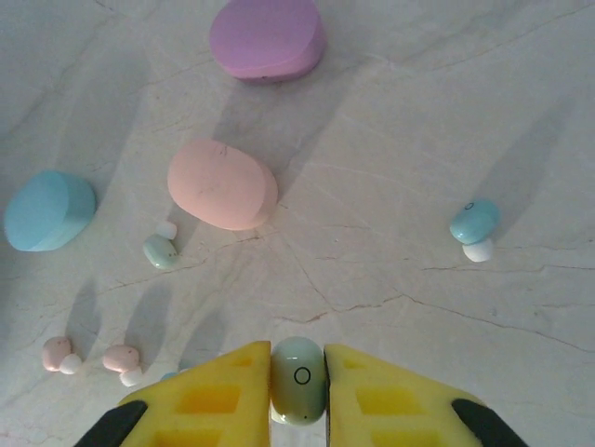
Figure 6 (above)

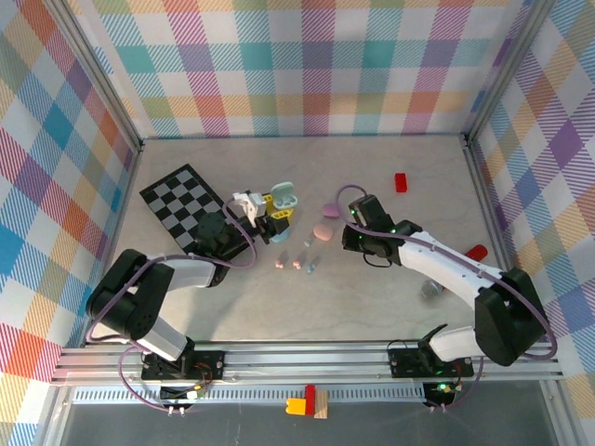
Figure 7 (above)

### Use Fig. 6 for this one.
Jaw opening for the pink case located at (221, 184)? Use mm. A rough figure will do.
40 millimetres

